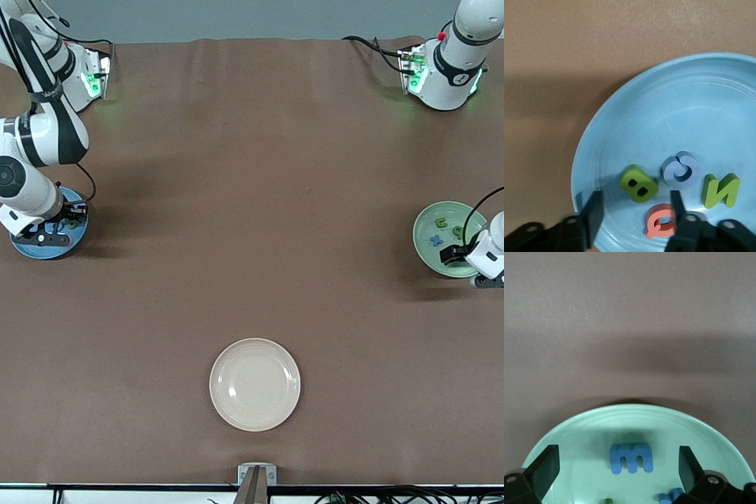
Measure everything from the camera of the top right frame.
**Relative to my fingertips, how far to the side is the blue plate seen at <753, 105>?**
Right: 0.09 meters.

**Find the depth of the blue plate seen at <753, 105>.**
0.16 meters.

